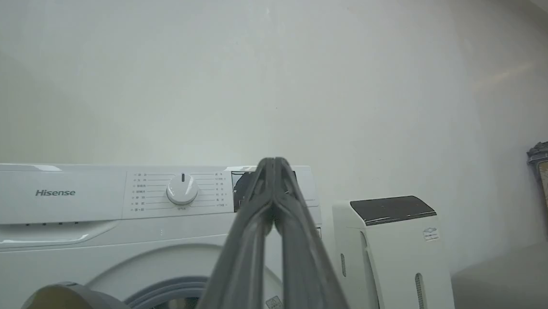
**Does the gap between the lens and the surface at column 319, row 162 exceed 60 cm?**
Yes

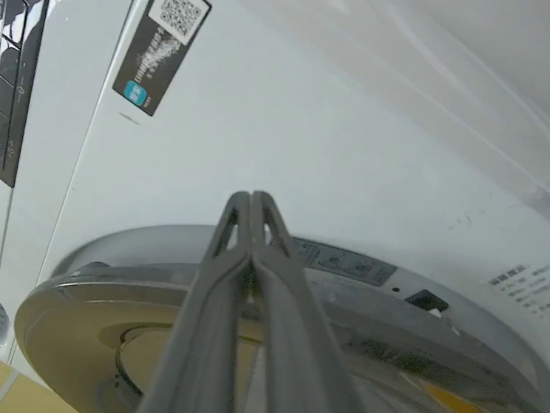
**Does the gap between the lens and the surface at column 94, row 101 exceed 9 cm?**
Yes

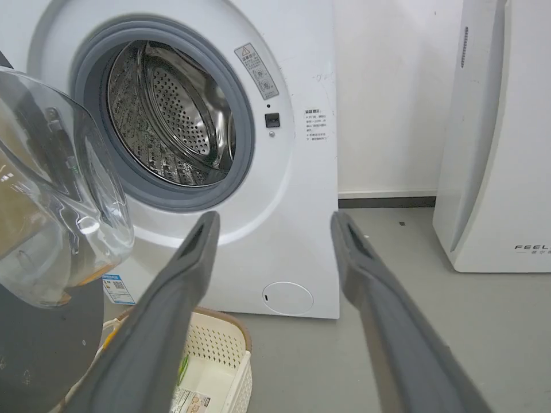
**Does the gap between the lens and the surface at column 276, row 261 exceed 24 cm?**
Yes

